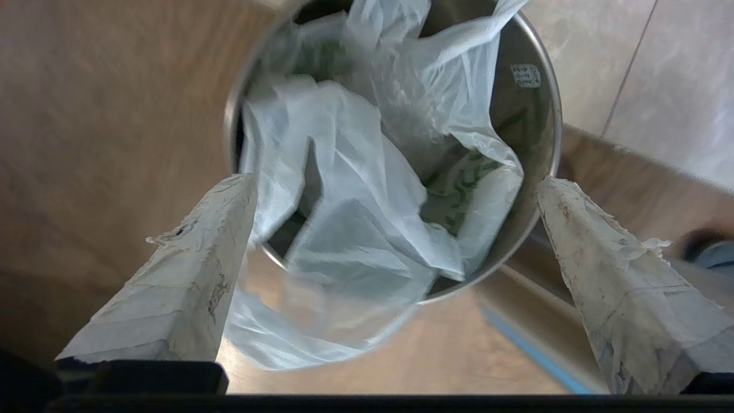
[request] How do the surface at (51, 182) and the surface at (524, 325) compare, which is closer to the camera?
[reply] The surface at (51, 182).
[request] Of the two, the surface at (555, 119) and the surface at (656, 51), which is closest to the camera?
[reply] The surface at (555, 119).
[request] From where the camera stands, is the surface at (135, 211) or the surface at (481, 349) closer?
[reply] The surface at (135, 211).
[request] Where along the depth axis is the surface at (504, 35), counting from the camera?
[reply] 23 cm.
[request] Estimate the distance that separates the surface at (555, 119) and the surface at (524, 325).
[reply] 37 cm.
